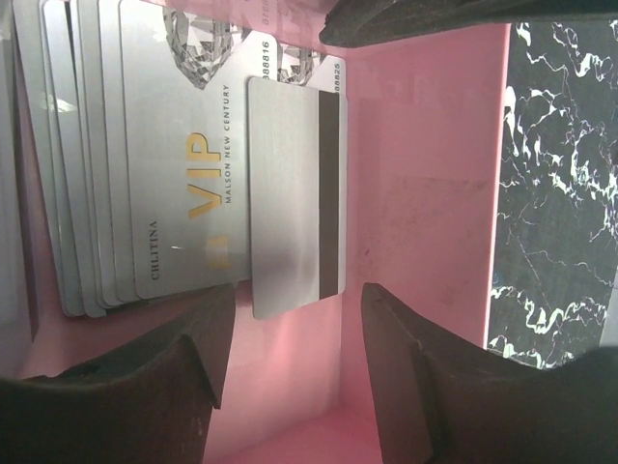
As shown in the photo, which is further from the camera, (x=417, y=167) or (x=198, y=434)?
(x=417, y=167)

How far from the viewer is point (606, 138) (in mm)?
410

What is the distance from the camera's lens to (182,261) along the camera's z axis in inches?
5.30

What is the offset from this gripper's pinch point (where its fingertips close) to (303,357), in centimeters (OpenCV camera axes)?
(0.8, 3.6, 3.5)

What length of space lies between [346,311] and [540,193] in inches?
8.84

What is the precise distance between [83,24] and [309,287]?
0.117m

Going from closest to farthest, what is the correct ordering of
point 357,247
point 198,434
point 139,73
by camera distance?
point 198,434
point 139,73
point 357,247

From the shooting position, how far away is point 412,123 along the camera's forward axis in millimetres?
152

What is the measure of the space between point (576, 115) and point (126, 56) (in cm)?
36.8

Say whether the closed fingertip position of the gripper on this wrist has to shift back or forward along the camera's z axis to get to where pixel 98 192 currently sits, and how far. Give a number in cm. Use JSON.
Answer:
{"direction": "back", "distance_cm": 3.3}

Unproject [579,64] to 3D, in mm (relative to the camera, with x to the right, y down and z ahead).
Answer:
(220, -136, 342)

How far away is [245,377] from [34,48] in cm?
13.0

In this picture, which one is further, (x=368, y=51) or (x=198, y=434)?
(x=368, y=51)

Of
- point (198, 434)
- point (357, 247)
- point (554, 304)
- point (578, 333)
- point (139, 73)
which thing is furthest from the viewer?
point (578, 333)

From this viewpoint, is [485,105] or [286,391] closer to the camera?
[485,105]

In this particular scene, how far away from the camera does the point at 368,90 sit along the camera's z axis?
0.164 metres

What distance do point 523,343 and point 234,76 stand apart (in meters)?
0.328

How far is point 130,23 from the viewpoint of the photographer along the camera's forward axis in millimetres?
116

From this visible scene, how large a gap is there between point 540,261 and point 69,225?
13.73 inches

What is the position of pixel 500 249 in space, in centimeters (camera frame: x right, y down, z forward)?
(13.6, 1.3, 29.8)

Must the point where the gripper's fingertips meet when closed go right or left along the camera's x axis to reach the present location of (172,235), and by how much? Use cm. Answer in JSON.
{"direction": "left", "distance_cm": 3.3}

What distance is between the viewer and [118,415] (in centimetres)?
5.3

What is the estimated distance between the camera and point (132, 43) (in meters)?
0.117

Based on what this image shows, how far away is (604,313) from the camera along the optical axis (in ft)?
1.620

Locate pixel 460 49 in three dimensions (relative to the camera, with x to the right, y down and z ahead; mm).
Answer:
(49, -59, 135)

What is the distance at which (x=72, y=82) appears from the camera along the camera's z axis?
11.0cm

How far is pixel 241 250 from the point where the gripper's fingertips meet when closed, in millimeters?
18
